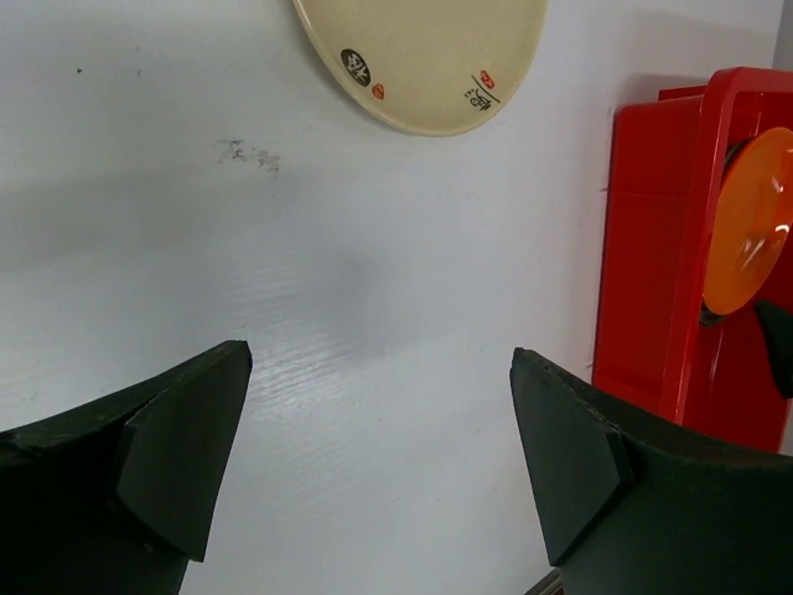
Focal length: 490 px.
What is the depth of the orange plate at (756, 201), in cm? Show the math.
Physical span ≈ 14.9 cm
Edges: (738, 309), (769, 130)
Span in the image = √((769 - 738)² + (309 - 130)²) = 182 px
Distance from the camera = focal length × physical span / span in the image = 490 × 14.9 / 182 = 40.1 cm
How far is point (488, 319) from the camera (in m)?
0.31
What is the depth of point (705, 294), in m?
0.39
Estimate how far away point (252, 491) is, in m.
0.24
